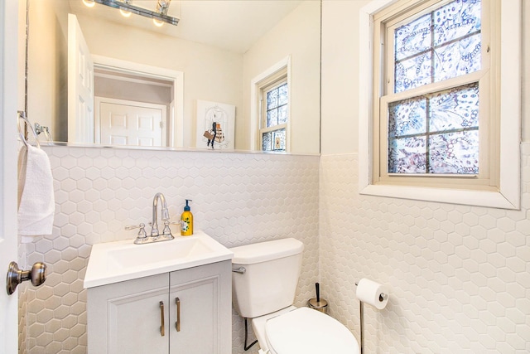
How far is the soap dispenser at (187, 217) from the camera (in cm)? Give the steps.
Opposite edges: (186, 199), (186, 236)
Actual size across the line of sight ≈ 19.4 cm
Size in the image = 236 − 199 = 37 px
Focal length ≈ 260 px
Depth = focal length × actual size / size in the image = 260 × 19.4 / 37 = 136.3 cm
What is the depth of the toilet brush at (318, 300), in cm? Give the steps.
Opposite edges: (317, 282), (317, 310)
Actual size across the line of sight ≈ 19.4 cm
Size in the image = 310 − 282 = 28 px
Depth = focal length × actual size / size in the image = 260 × 19.4 / 28 = 180.1 cm
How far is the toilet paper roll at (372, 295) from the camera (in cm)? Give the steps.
Opposite edges: (355, 285), (388, 300)
Actual size across the line of sight ≈ 18.7 cm
Size in the image = √((388 − 355)² + (300 − 285)²) = 36 px
Depth = focal length × actual size / size in the image = 260 × 18.7 / 36 = 135.1 cm
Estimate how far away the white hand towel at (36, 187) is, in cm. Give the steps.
Opposite edges: (28, 144), (27, 242)
Actual size across the line of sight ≈ 31.8 cm
Size in the image = √((28 − 27)² + (242 − 144)²) = 98 px
Depth = focal length × actual size / size in the image = 260 × 31.8 / 98 = 84.4 cm
